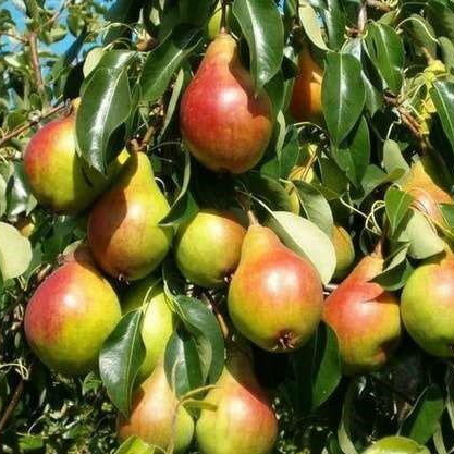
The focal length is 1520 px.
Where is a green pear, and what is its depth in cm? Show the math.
Location: (273, 293)
Endpoints: (255, 223), (289, 350)
Span in pixels = sqrt((289 - 255)^2 + (350 - 223)^2) = 131 px
Actual span ≈ 9.0 cm
Depth = focal length * actual span / span in pixels = 1520 * 9.0 / 131 = 104.4 cm
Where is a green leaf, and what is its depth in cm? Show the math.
Location: (122, 360)
Endpoints: (120, 412), (130, 311)
Span in pixels = sqrt((130 - 120)^2 + (412 - 311)^2) = 101 px
Actual span ≈ 6.9 cm
Depth = focal length * actual span / span in pixels = 1520 * 6.9 / 101 = 103.8 cm
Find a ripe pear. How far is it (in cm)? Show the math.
Location: (225, 111)
Endpoints: (217, 35), (232, 172)
Span in pixels = sqrt((232 - 217)^2 + (172 - 35)^2) = 138 px
Actual span ≈ 9.7 cm
Depth = focal length * actual span / span in pixels = 1520 * 9.7 / 138 = 106.8 cm
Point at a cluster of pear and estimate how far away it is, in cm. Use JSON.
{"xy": [223, 261], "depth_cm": 107.9}
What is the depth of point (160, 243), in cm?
107.0
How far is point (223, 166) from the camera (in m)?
1.069
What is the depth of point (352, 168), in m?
1.173
